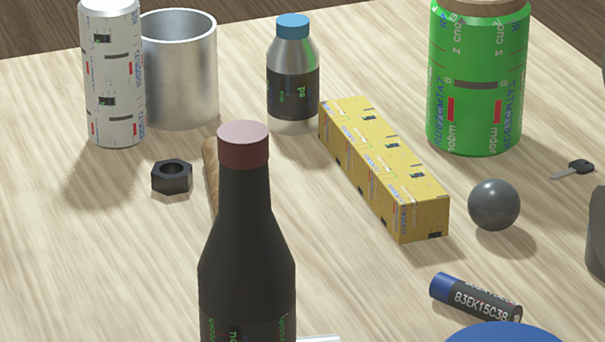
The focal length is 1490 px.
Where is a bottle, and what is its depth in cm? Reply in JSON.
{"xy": [245, 249], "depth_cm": 87.6}
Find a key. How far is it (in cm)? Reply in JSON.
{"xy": [574, 169], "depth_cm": 128.6}
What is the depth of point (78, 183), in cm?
127.4
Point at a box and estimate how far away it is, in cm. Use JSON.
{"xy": [384, 169], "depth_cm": 121.6}
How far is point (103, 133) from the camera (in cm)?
131.6
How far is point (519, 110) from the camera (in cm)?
130.3
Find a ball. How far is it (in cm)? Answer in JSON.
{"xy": [494, 204], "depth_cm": 117.7}
